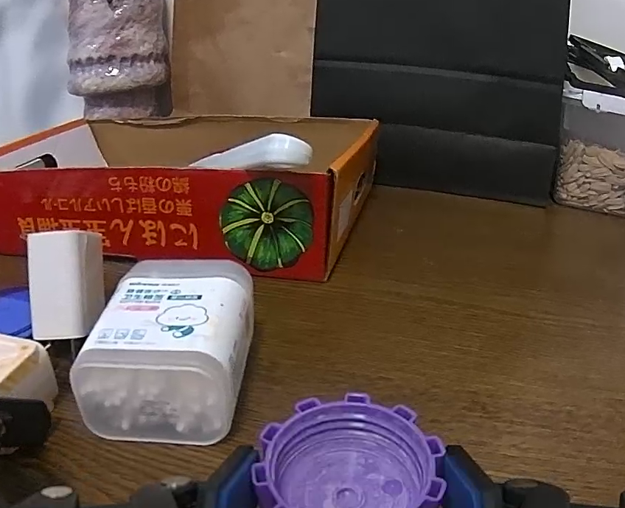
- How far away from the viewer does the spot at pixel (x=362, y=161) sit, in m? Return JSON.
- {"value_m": 0.423}
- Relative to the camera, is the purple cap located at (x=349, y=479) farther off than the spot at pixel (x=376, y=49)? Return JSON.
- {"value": false}
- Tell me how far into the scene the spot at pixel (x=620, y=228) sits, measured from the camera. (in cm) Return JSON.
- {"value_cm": 47.6}
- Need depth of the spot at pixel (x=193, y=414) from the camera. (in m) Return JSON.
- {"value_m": 0.195}
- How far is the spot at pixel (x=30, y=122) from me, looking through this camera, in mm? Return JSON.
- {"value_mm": 835}
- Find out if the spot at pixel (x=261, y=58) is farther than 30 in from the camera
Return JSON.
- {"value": false}
